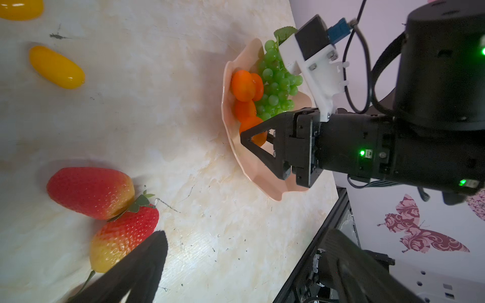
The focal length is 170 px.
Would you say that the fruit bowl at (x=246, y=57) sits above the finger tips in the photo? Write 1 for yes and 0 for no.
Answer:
1
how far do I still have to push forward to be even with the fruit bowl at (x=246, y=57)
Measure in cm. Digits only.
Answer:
23.1
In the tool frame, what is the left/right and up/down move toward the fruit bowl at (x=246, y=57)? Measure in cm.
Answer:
right by 0.4 / up by 8.3
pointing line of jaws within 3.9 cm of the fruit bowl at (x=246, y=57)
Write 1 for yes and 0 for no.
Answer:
0
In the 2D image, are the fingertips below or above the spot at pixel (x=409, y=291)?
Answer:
above
